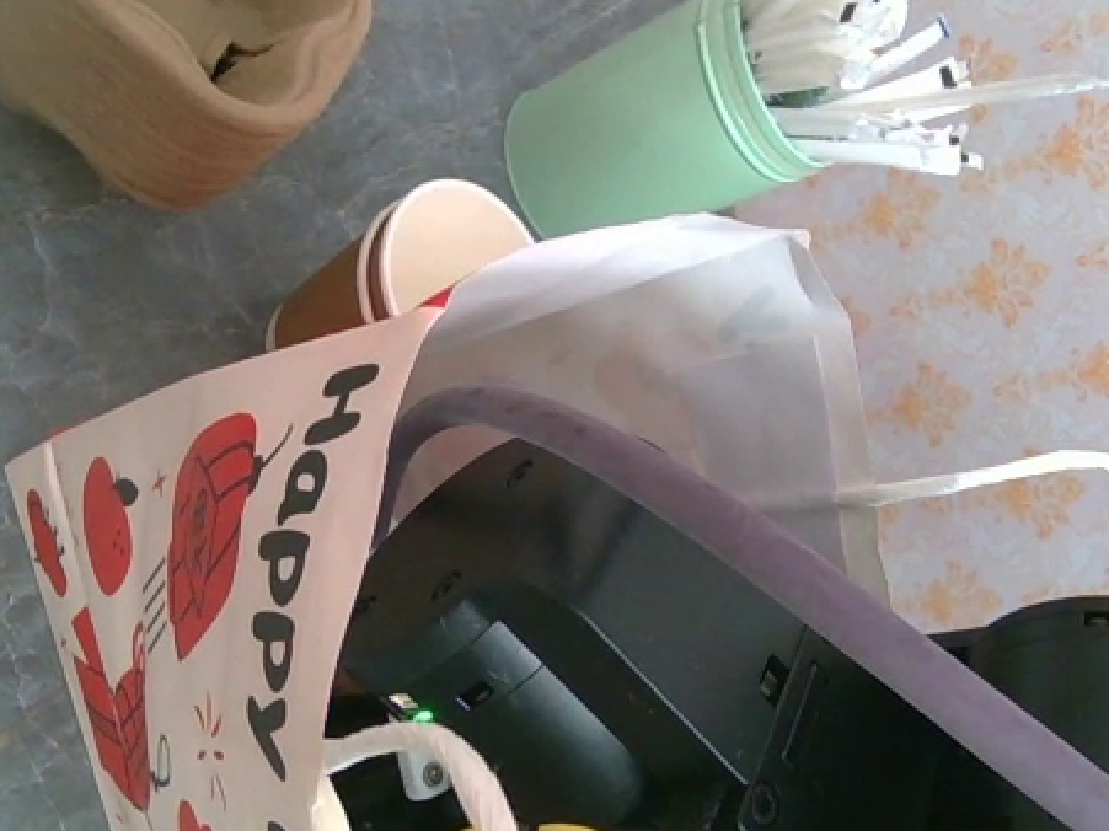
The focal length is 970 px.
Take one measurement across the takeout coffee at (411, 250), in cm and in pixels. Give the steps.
Real size ≈ 11.6 cm
Endpoints: (269, 332), (499, 200)
Size in pixels = √((499 − 269)² + (332 − 200)²) = 265 px
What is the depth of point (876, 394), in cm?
71.0
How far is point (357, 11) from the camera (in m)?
0.341
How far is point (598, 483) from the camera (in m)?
0.150
